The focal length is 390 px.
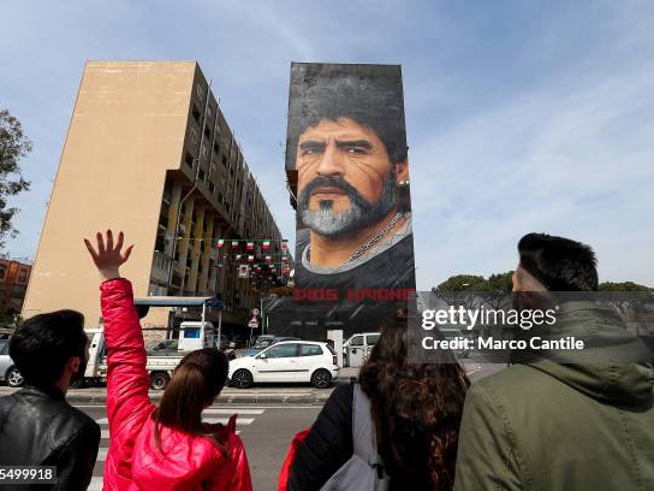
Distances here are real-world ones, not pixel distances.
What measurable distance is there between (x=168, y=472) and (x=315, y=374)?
12.1 meters

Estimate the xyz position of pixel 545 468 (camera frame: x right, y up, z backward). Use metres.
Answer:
(0.60, -0.61, -1.04)

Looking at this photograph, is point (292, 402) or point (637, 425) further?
point (292, 402)

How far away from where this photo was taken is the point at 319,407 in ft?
33.9

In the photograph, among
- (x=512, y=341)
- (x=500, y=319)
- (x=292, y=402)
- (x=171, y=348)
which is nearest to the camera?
(x=512, y=341)

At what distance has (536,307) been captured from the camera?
1.36 m

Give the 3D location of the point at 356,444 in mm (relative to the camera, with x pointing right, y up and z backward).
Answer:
(120, -802, -1560)

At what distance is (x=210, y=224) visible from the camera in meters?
39.9

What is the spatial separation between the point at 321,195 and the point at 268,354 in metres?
19.9

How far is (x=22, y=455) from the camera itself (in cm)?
164

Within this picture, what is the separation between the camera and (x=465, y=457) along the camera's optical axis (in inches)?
44.6

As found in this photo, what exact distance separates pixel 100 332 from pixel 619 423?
1559 centimetres

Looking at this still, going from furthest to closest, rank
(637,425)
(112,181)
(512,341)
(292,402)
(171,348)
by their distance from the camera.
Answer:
(112,181), (171,348), (292,402), (512,341), (637,425)

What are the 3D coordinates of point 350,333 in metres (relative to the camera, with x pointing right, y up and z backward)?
(1.76, -6.54, -28.66)

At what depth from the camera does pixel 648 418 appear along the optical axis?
3.66 ft

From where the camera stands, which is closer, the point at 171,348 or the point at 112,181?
the point at 171,348

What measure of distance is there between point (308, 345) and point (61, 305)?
66.0ft

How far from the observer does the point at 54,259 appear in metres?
26.7

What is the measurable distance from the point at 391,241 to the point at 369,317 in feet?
20.9

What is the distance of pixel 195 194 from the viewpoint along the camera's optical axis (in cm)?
3386

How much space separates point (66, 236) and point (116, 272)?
99.0 ft

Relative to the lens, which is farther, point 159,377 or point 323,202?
point 323,202

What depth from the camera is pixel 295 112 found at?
33814mm
